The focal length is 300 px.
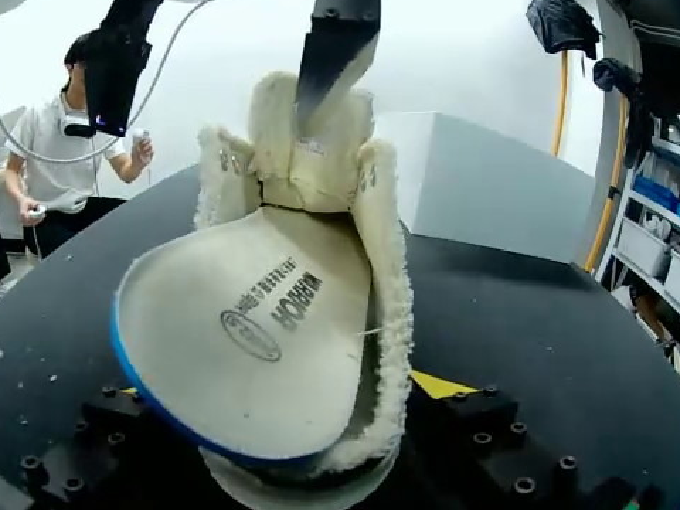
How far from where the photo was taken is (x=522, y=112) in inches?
52.05

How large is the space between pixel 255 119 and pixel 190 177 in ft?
1.257

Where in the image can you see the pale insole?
(251, 323)

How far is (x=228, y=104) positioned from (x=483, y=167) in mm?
1307

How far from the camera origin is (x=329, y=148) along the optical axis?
163mm

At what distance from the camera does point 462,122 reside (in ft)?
0.925

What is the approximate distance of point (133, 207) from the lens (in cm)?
30.5

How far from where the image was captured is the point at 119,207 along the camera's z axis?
0.301 m

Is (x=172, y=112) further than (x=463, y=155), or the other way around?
(x=172, y=112)

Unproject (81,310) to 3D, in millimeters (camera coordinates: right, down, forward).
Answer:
(-159, 33, 131)

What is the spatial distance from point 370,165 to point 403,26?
1.521m

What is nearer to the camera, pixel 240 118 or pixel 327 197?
pixel 327 197

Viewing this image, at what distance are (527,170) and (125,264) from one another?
0.431 m

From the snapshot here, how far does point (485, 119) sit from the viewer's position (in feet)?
4.414

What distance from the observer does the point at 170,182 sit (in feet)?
1.414

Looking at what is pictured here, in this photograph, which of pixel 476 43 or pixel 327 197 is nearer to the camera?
pixel 327 197

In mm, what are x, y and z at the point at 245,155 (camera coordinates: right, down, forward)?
(-51, -57, 155)

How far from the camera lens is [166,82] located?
1.116 m
